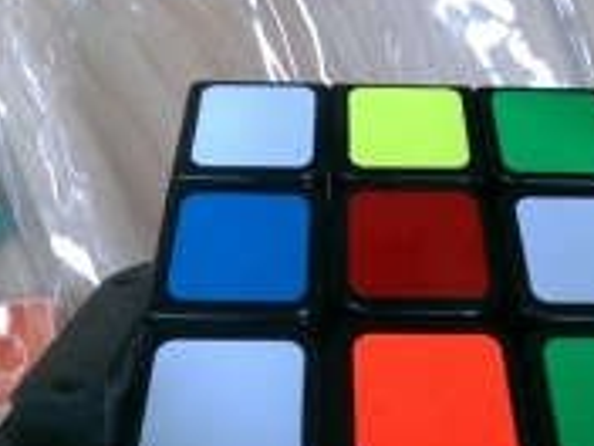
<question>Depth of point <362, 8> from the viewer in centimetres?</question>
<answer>Around 24.7 cm</answer>
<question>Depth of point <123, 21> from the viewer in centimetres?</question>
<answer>Around 24.1 cm</answer>
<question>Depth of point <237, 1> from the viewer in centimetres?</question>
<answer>Around 24.4 cm</answer>
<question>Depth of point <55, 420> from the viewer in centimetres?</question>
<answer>Around 6.4 cm</answer>
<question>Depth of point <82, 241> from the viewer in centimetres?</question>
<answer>Around 23.8 cm</answer>
